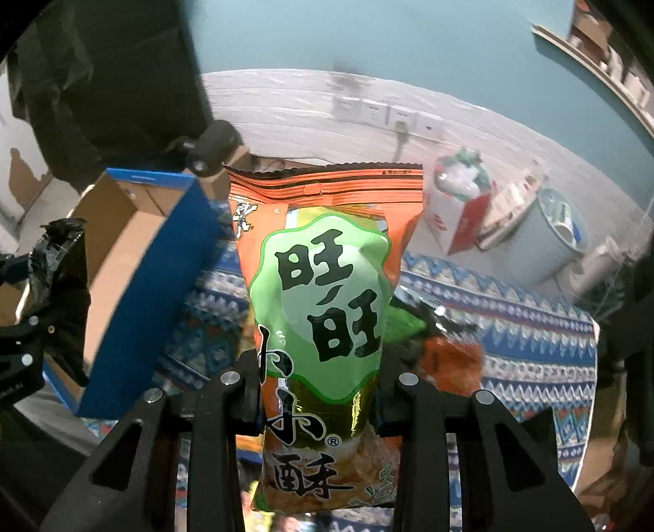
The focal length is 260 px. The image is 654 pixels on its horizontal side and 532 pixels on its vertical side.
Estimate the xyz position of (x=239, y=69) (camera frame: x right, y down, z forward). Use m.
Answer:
(-0.283, -0.651, 0.643)

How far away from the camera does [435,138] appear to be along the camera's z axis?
675 mm

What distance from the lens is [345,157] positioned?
86.4cm

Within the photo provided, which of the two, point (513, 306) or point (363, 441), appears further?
point (513, 306)

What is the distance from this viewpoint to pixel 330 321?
0.07 m

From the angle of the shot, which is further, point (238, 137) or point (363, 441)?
point (238, 137)

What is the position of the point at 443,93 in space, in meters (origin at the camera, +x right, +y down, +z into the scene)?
(0.323, -0.469, 0.545)

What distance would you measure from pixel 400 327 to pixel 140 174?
1.270 feet

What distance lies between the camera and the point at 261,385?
2.98 inches

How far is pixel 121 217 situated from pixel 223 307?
11.44 inches

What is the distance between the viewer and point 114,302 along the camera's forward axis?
302mm

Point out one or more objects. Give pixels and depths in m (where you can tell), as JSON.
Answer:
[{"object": "pale blue bucket", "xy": [557, 237]}, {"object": "patterned cloth", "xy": [519, 329], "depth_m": 0.278}]

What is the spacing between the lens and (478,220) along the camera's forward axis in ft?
2.12

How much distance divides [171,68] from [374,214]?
0.92 m

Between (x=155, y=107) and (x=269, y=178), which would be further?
(x=155, y=107)

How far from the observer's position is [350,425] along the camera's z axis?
2.73 inches

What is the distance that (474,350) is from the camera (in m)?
0.22

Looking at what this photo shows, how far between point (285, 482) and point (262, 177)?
11.5 centimetres
